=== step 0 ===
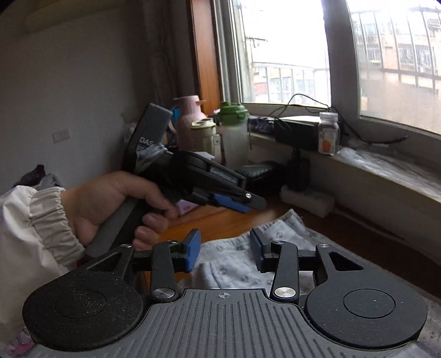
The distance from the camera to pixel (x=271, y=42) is 538 mm.
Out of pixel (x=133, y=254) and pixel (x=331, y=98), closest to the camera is pixel (x=133, y=254).
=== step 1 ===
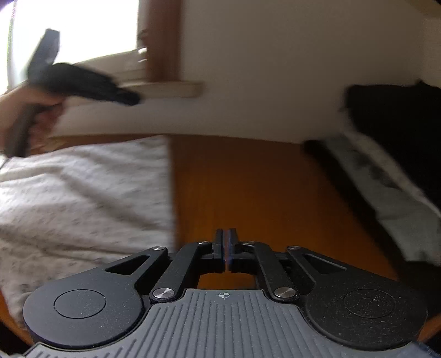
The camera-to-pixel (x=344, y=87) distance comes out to 315 mm.
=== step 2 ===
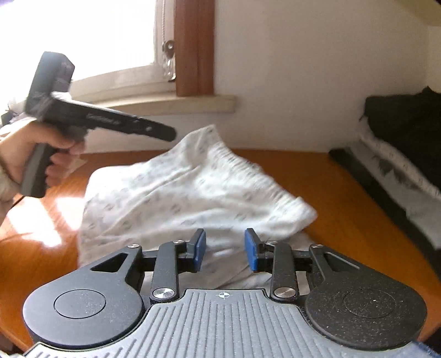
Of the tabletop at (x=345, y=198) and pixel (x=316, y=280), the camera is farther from the tabletop at (x=345, y=198).
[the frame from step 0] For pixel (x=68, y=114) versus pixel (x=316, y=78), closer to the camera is pixel (x=316, y=78).
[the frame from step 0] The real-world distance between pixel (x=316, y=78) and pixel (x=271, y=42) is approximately 224 mm.
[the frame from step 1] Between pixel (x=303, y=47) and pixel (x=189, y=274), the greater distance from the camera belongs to pixel (x=303, y=47).
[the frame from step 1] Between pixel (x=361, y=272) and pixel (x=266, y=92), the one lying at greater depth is pixel (x=266, y=92).
